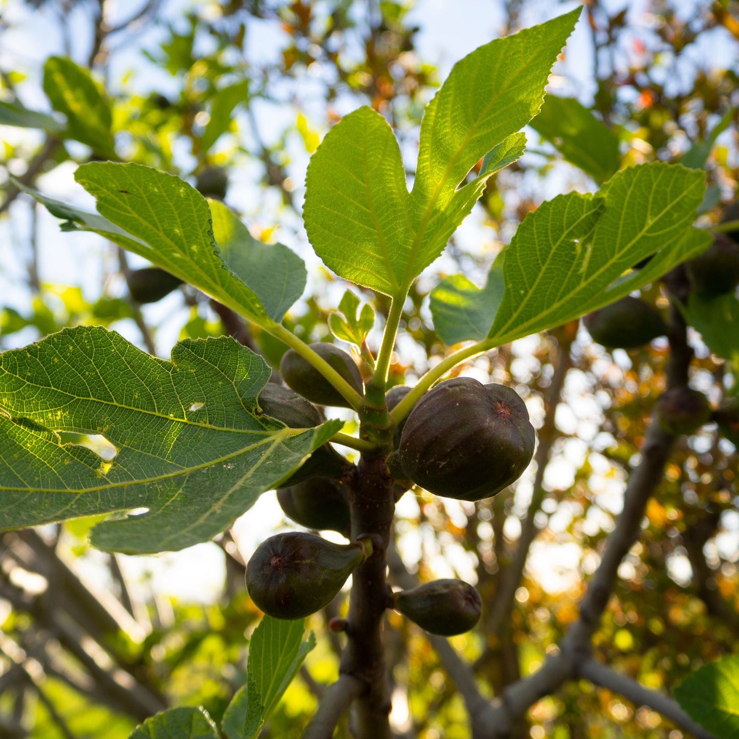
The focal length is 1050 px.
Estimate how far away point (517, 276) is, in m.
0.324
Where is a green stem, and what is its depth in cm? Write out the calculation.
Location: (437, 376)
Edges: (390, 416), (489, 339)
Apparent size = √((489 − 390)² + (416 − 339)²) = 125 px
Real size ≈ 4.0 cm
Distance from the camera = focal length × real size / apparent size = 1050 × 4.0 / 125 = 33.6 cm
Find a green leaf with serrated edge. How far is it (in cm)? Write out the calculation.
Location: (448, 153)
Edges: (326, 262), (576, 11)
Apparent size = √((576 − 326)² + (262 − 11)²) = 354 px
Real size ≈ 10.2 cm
Distance from the camera = focal length × real size / apparent size = 1050 × 10.2 / 354 = 30.3 cm
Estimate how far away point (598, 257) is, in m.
0.319
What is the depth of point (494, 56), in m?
0.285
